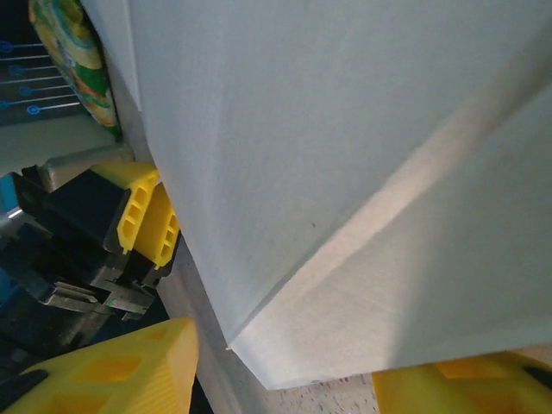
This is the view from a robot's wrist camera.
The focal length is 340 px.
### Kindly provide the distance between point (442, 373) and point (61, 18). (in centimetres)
~38.4 centimetres

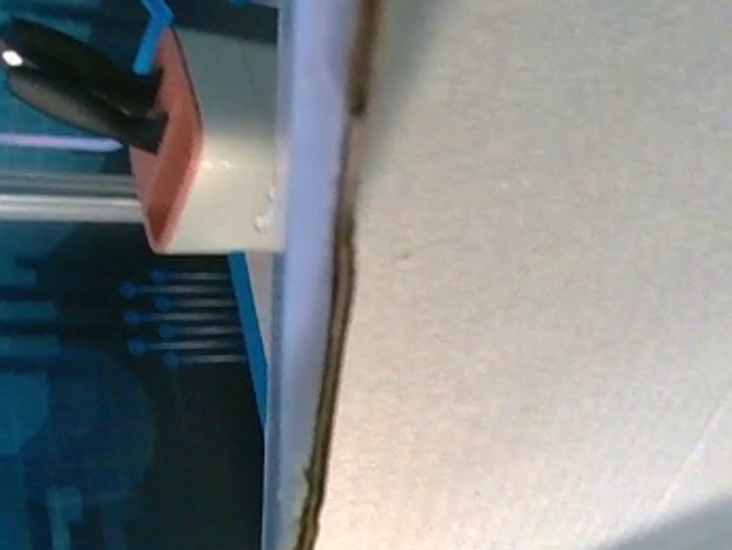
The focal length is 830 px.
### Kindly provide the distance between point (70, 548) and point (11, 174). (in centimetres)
~42.6 centimetres

